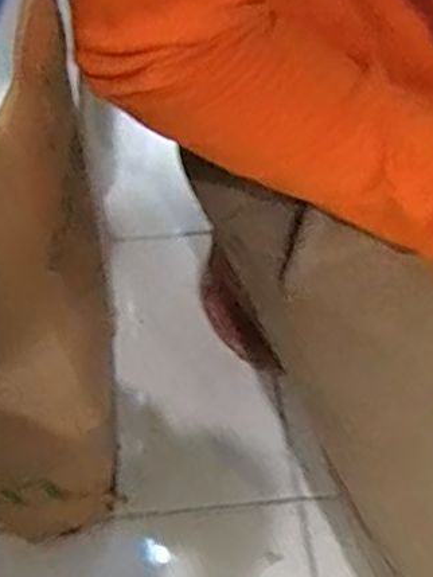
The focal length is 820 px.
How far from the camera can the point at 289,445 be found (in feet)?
2.503

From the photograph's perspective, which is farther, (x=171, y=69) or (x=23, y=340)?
(x=23, y=340)

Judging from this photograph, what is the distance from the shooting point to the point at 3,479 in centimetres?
62.0

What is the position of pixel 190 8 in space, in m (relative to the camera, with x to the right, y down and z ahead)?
(-0.013, -0.135, 0.394)

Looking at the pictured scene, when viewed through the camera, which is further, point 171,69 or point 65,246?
point 65,246

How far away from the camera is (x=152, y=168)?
90.9cm

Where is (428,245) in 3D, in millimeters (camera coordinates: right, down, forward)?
(116, -24, 458)

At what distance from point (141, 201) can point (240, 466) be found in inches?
13.10

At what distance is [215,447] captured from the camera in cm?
76.9

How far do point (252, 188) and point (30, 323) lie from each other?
0.176 meters

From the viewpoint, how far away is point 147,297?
92.0 centimetres

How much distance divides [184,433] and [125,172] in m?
0.310

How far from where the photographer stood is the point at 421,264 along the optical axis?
0.513 metres

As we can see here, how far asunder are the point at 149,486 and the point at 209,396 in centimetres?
10.2

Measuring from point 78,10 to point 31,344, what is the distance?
0.192 meters

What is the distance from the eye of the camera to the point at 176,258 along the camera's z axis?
905 millimetres

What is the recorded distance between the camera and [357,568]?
0.729 m

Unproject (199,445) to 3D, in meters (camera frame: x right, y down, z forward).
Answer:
(-0.017, 0.148, 0.769)

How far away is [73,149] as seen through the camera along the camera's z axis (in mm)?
474

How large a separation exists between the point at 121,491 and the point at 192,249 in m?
0.287
